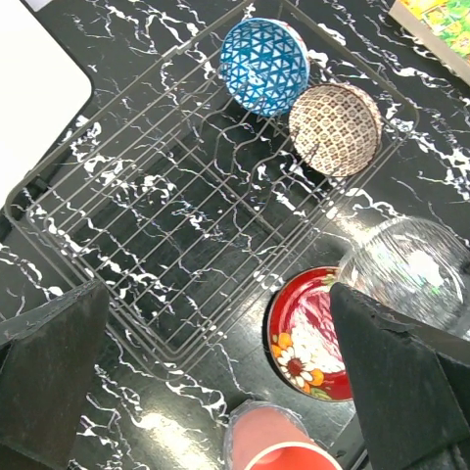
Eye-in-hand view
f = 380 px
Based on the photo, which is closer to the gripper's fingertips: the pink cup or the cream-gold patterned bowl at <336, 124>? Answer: The pink cup.
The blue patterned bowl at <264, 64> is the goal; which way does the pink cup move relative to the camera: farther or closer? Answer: Farther.
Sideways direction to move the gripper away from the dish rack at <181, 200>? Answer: Right.
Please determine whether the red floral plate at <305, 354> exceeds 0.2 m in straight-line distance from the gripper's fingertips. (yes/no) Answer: Yes.
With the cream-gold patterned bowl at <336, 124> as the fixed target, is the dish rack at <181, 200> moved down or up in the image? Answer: Up.
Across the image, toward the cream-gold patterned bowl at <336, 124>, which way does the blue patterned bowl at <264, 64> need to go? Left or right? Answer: Right.
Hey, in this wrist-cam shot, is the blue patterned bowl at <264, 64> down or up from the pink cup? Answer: Up.
